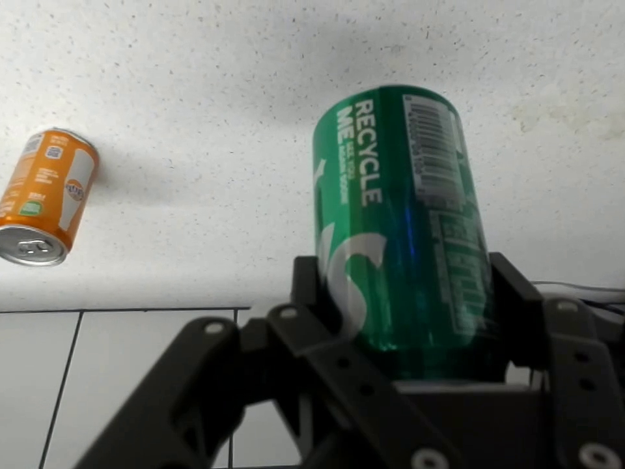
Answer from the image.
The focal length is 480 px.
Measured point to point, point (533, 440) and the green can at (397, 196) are 0.077 m apart.
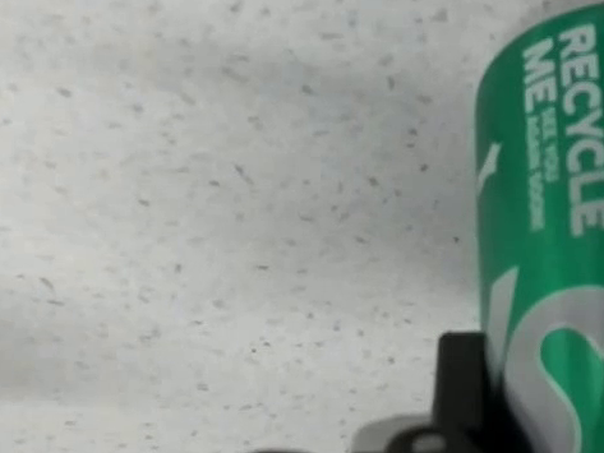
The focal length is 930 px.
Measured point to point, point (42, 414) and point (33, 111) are 0.134 m apart.
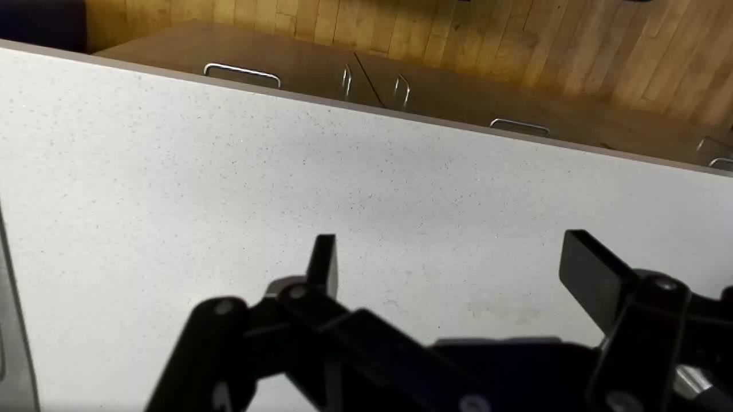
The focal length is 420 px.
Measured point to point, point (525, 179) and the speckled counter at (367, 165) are 0.227 m apart.
